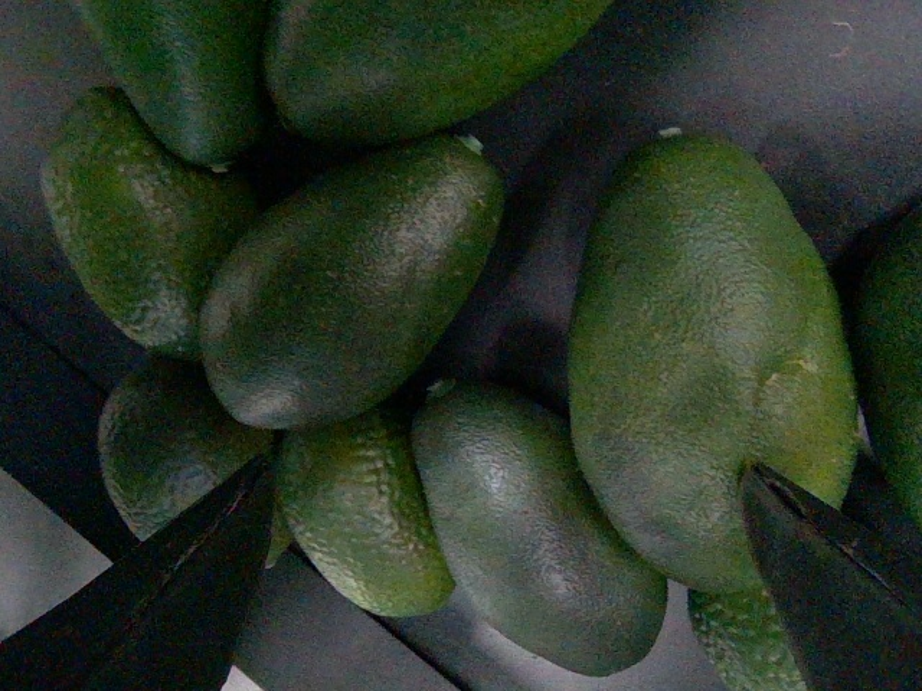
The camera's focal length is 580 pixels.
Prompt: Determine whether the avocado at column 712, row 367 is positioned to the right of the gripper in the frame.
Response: Yes

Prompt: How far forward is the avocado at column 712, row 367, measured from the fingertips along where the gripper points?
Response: 0.6 cm ahead.

